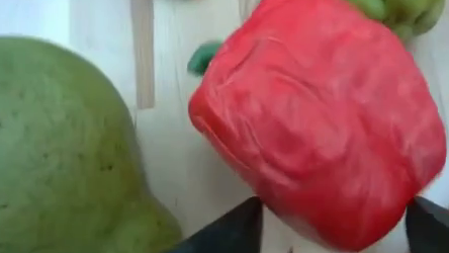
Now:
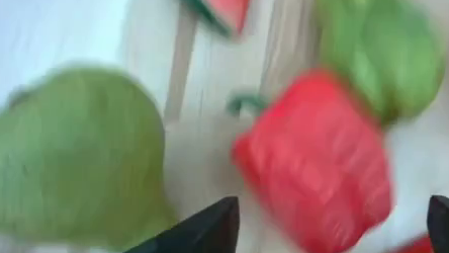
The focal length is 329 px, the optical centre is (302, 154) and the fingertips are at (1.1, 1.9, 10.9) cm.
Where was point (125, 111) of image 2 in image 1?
[45, 73]
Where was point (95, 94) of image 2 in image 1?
out of view
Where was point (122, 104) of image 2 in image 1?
[40, 68]
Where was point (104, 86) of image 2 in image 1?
[10, 51]
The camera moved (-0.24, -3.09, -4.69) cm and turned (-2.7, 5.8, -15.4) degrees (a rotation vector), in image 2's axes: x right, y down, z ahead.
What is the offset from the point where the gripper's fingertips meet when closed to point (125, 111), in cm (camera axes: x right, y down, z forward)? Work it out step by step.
Match in image 1: (45, 73)
Lens distortion: small
With the camera's turn undone = (45, 73) rotated by (2.7, -5.8, 15.4) degrees = (19, -29)
Shift in y = -29 - 111 = -140 px
Pixels from centre = -29 - 154 = -183 px
Depth = (focal length × move down - pixels from centre × move ahead) / shift = (329 × (-3.09) - (-183) × (-4.69)) / (-140) = (-1016.61 - 858.27) / (-140) = -1874.88 / (-140) = 13.4 cm
Right of the camera = (x - centre x) × depth / focal length = (125 - 302) × 13.4 / 329 = -7.2 cm
Down from the camera = (y - centre y) × depth / focal length = (111 - 154) × 13.4 / 329 = -1.8 cm
From the fingertips = (right, down, depth) - fingertips = (-7.2, -1.8, 13.4) - (1.1, 1.9, 10.9) = (-8.3, -3.7, 2.5) cm
Between the fingers? no
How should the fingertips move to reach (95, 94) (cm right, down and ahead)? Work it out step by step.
Match in image 1: out of view, so can't triangulate
Depth by eye ≈ 12.4 cm
Right of the camera = (x - centre x) × depth / focal length = (95 - 302) × 12.4 / 329 = -7.8 cm
Down from the camera = (y - centre y) × depth / focal length = (94 - 154) × 12.4 / 329 = -2.3 cm
From the fingertips = (right, down, depth) - fingertips = (-7.8, -2.3, 12.4) - (1.1, 1.9, 10.9) = (-8.9, -4.2, 1.5) cm
Between the fingers? no
